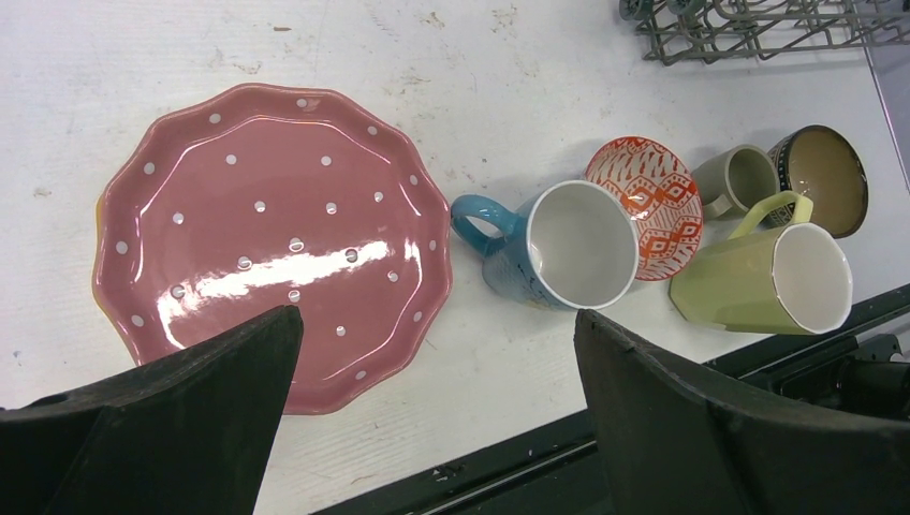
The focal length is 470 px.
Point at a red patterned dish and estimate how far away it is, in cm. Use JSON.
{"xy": [636, 168], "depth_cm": 40.4}
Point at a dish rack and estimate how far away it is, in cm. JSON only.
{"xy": [680, 37], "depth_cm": 48.5}
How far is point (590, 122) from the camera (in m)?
0.432
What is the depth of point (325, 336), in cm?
28.0
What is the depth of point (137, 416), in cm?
7.3
